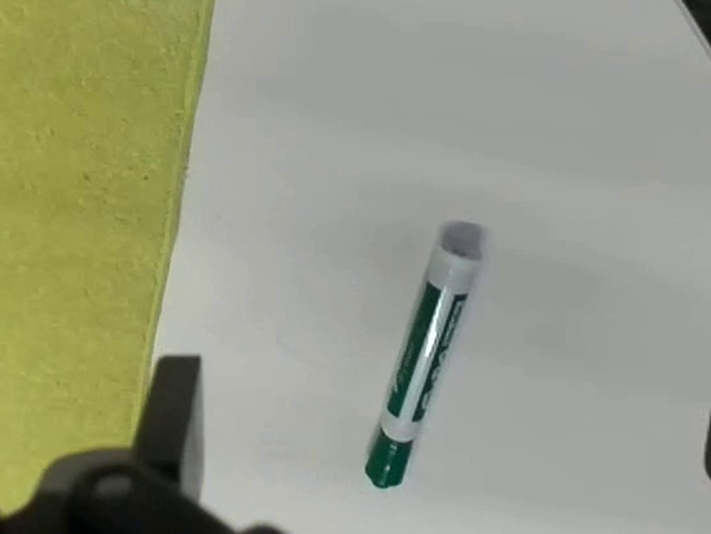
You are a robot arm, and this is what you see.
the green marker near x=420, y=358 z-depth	43 centimeters.
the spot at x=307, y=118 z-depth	38 centimeters.
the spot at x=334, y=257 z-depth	41 centimeters.
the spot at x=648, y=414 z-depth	46 centimeters.
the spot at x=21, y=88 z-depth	36 centimeters.
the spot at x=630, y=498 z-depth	48 centimeters.
